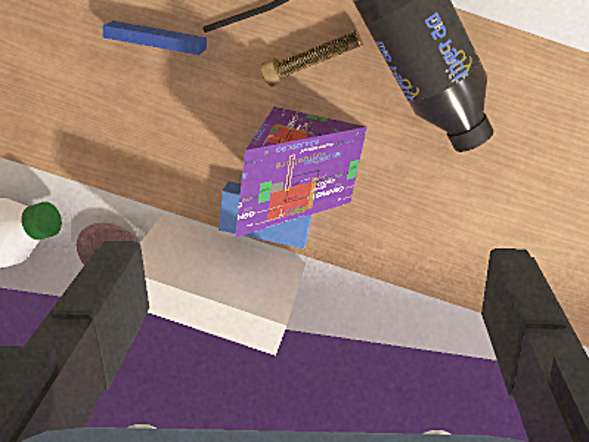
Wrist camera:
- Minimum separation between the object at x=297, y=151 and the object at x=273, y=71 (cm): 1.9 centimetres
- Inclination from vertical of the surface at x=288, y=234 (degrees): 90 deg
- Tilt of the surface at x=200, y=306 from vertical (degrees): 90 deg
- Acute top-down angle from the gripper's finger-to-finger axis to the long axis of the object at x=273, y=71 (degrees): 24 deg
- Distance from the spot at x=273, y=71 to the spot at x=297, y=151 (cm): 6.1 centimetres
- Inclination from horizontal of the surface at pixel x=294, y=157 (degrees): 49 deg
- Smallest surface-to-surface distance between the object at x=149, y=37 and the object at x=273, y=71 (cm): 4.4 centimetres
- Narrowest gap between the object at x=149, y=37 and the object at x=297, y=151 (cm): 6.5 centimetres
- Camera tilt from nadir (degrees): 33 deg
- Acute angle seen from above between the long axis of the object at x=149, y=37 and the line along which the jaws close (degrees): 7 deg
